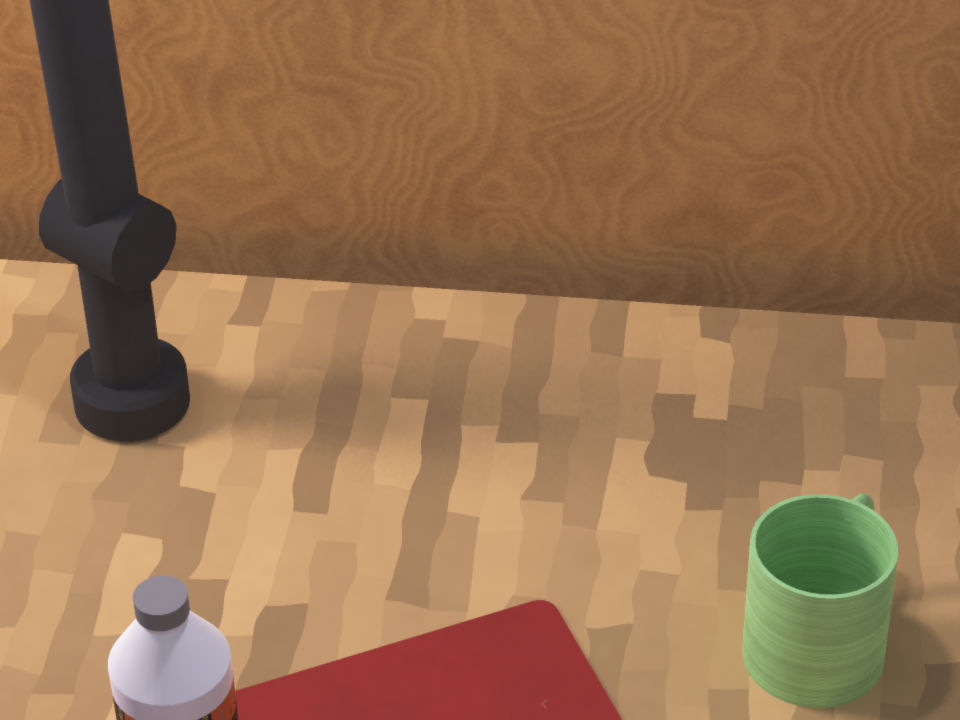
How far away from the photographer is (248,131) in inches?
72.58

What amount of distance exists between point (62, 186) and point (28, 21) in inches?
7.88

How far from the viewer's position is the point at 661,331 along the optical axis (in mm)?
1821

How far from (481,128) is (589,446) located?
0.250 meters

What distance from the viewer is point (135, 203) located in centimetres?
164.0

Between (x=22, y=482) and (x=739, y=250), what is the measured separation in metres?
0.541

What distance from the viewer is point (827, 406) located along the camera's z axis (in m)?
1.758

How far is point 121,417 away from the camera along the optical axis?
1723 millimetres

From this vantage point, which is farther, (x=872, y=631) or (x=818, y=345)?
(x=818, y=345)

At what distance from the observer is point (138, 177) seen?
6.181 feet

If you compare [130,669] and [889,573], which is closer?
[130,669]

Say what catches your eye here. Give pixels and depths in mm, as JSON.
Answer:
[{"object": "bottle", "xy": [170, 660], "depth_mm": 1399}]

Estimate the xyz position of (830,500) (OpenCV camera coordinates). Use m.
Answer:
(0.213, 0.085, 1.553)

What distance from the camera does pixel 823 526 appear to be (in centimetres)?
156.8

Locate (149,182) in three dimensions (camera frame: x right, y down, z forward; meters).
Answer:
(-0.244, -0.131, 1.886)

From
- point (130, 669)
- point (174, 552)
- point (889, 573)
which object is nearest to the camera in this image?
point (130, 669)

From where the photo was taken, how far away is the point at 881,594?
4.941 feet

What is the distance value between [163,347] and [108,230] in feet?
0.502
